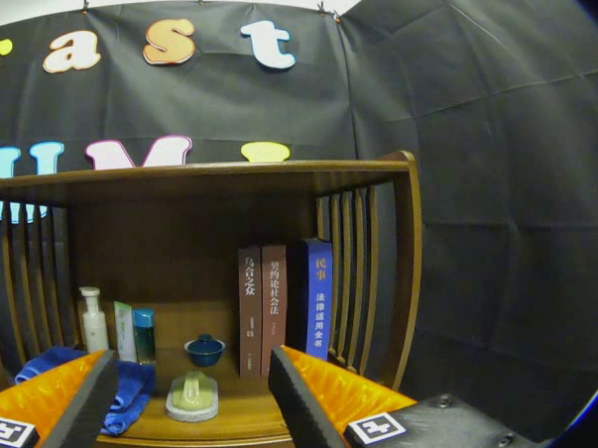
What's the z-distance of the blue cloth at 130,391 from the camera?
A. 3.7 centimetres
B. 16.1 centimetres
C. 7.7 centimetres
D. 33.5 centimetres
D
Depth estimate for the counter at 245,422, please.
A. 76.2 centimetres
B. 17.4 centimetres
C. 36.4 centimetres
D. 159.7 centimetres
C
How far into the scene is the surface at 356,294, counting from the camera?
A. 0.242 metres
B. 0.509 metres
B
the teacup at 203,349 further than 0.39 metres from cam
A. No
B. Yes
B
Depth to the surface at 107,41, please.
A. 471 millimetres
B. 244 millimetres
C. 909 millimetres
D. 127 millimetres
C
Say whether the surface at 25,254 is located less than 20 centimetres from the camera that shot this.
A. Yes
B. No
B
